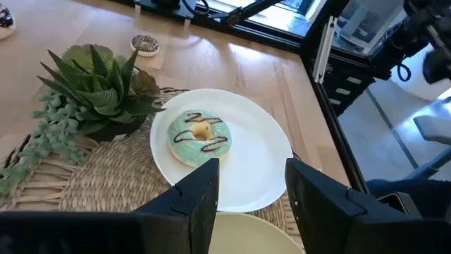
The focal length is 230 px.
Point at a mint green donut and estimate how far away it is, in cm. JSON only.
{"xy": [199, 138], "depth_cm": 29.4}
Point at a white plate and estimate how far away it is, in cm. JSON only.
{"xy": [252, 187], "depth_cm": 29.9}
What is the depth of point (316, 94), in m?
0.517
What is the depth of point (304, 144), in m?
0.394
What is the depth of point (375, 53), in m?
0.599
